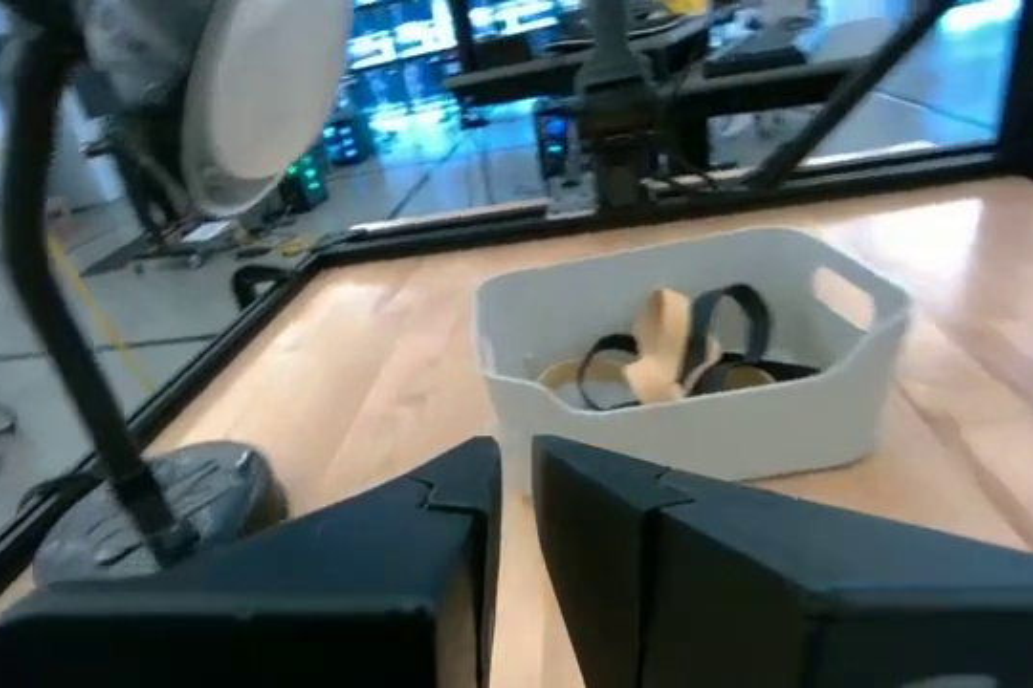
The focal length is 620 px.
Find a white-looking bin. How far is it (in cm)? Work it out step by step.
Pixel: (796, 427)
Edges: (490, 392), (906, 331)
Apparent size = √((906 - 490)² + (392 - 331)²) = 420 px
True size ≈ 17.9 cm
Distance = focal length × true size / apparent size = 620 × 17.9 / 420 = 26.4 cm
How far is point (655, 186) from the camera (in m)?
0.687
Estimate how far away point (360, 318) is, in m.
0.599
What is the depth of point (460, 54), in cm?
124.7
